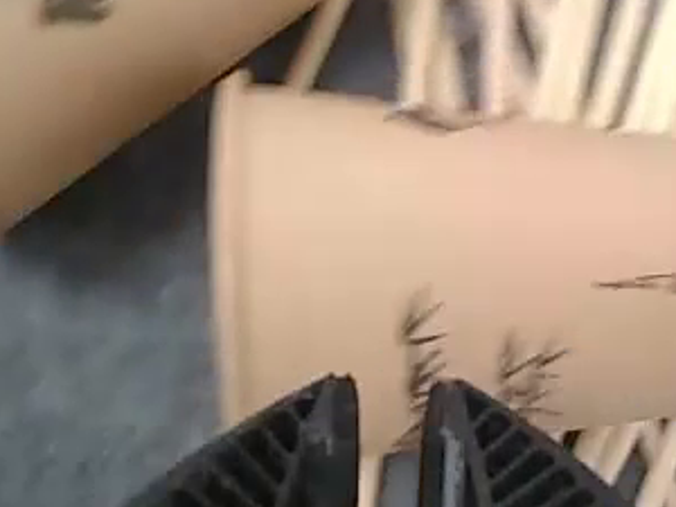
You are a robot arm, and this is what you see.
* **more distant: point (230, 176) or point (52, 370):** point (52, 370)
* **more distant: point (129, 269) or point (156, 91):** point (129, 269)
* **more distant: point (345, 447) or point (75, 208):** point (75, 208)
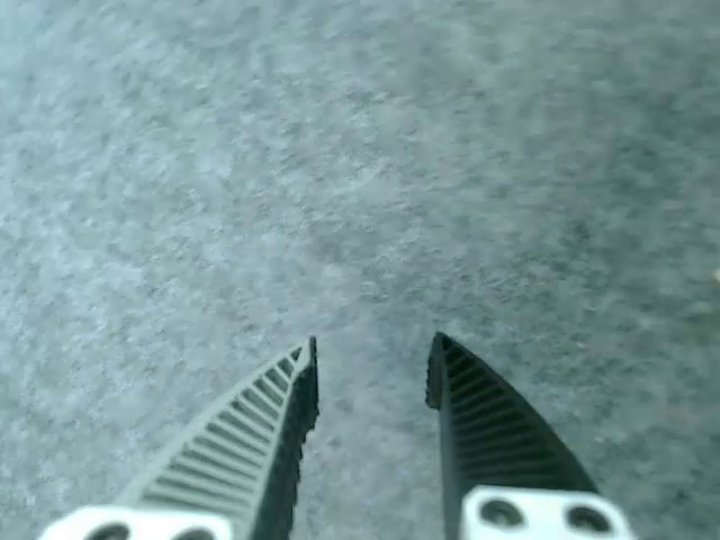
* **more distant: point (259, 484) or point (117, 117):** point (117, 117)
